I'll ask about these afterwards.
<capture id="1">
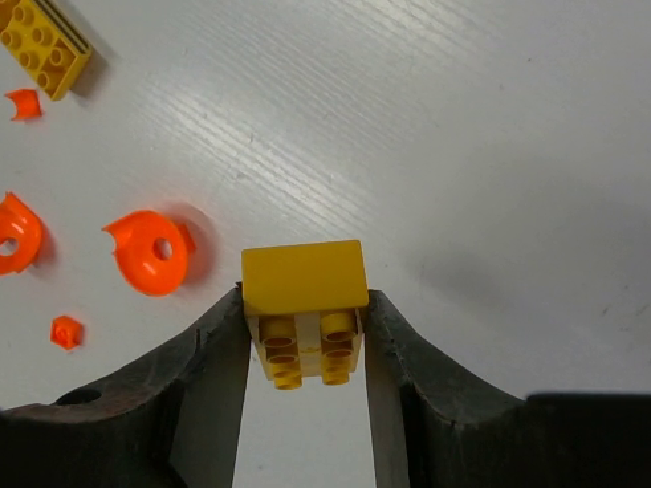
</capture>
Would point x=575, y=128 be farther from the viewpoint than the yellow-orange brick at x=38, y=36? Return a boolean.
false
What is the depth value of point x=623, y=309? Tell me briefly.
Close to 218 millimeters.
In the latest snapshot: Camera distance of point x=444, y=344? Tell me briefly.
Approximately 249 millimeters.
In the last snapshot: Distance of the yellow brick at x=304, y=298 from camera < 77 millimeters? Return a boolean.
false
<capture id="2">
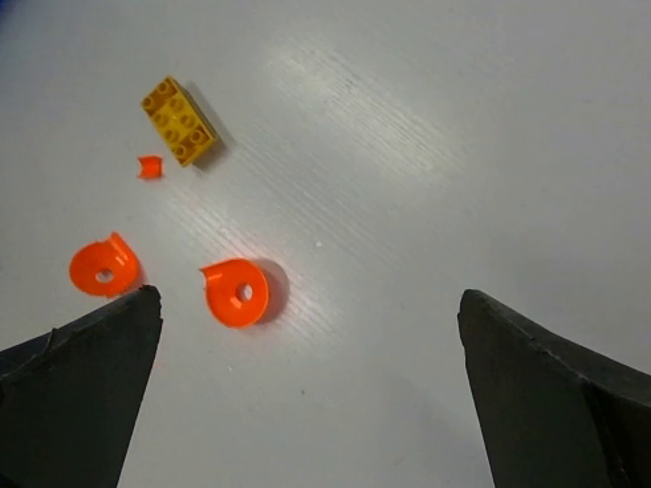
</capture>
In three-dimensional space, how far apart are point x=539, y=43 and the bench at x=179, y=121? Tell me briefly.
Around 243 millimeters.
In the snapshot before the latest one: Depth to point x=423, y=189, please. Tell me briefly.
About 237 millimeters.
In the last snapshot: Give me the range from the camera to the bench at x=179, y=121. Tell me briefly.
About 369 millimeters.
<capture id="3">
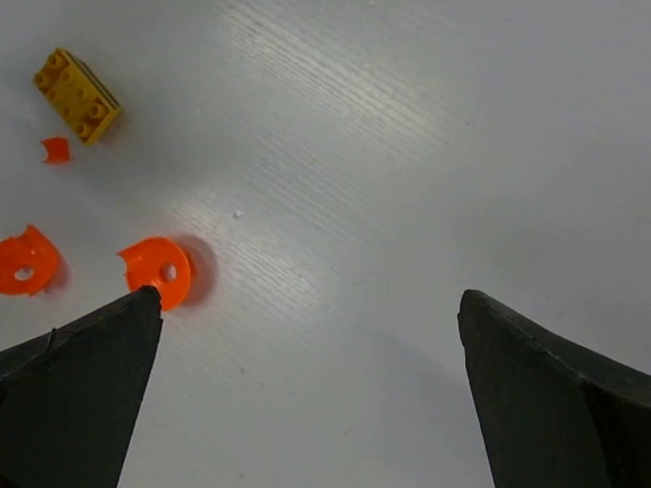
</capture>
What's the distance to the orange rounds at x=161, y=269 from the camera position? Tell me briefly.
I'd say 340 millimeters.
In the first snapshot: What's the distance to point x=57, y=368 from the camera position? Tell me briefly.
The depth is 350 millimeters.
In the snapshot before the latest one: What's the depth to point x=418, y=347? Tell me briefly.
331 millimeters.
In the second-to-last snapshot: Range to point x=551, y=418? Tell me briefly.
About 88 millimeters.
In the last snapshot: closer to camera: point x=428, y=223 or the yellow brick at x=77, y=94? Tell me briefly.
Point x=428, y=223, by the look of it.
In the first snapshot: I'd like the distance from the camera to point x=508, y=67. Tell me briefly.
Roughly 213 millimeters.
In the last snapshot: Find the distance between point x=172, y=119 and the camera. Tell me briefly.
It's 338 millimeters away.
